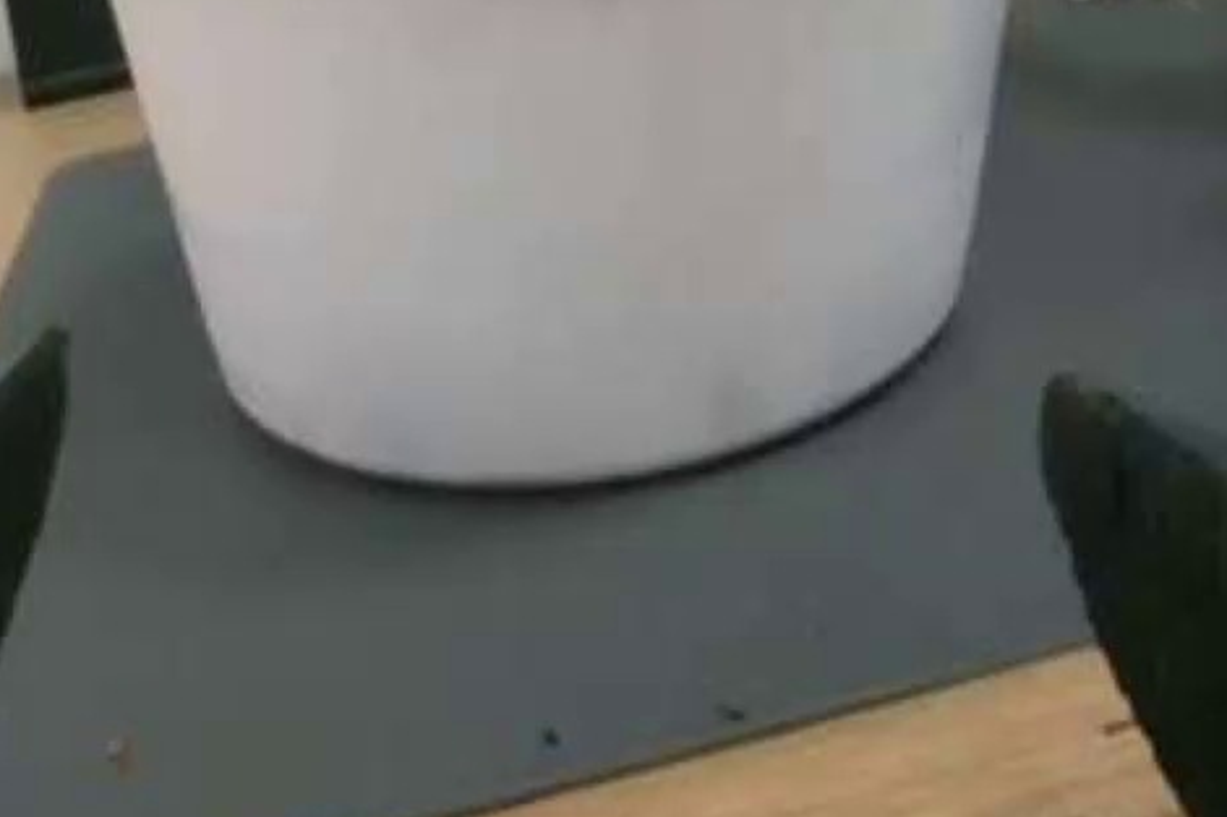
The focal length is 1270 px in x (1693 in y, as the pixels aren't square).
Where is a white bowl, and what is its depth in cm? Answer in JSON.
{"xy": [583, 95], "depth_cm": 21.7}
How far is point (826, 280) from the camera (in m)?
0.25
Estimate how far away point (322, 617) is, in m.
0.24
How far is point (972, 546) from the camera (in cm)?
23.0
